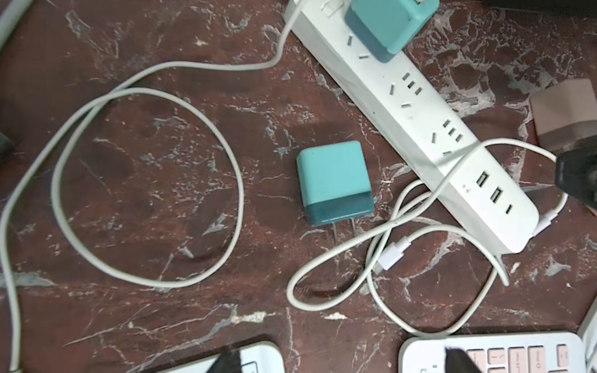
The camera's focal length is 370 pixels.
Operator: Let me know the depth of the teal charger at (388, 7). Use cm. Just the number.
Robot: 19.9
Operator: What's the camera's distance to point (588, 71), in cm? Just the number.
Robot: 29.8
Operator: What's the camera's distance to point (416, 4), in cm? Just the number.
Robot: 19.1
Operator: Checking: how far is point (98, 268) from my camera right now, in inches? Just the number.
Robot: 8.8
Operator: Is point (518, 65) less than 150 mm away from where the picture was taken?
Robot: No
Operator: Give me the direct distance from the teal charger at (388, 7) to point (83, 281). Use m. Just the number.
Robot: 0.223
